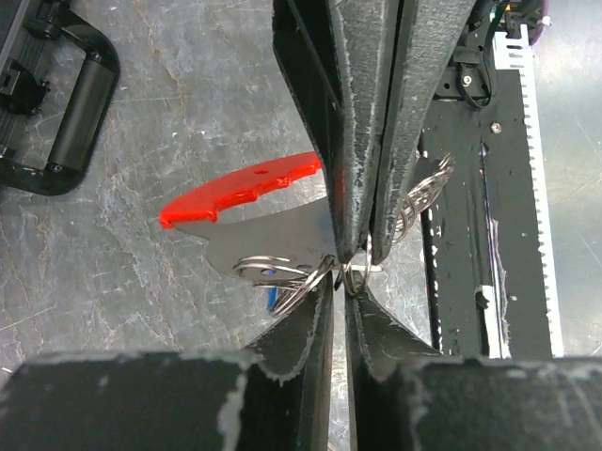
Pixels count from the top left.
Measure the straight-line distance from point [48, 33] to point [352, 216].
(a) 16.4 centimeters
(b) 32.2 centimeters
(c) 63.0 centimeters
(b) 32.2 centimeters
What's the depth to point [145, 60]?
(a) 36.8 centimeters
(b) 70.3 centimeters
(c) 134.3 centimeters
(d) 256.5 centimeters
(a) 36.8 centimeters
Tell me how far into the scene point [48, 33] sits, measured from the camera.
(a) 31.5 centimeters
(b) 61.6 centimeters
(a) 31.5 centimeters
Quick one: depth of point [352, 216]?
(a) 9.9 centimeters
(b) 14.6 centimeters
(a) 9.9 centimeters
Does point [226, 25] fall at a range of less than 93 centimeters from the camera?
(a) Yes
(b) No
(a) Yes
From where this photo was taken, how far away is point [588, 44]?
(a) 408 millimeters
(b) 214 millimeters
(a) 408 millimeters
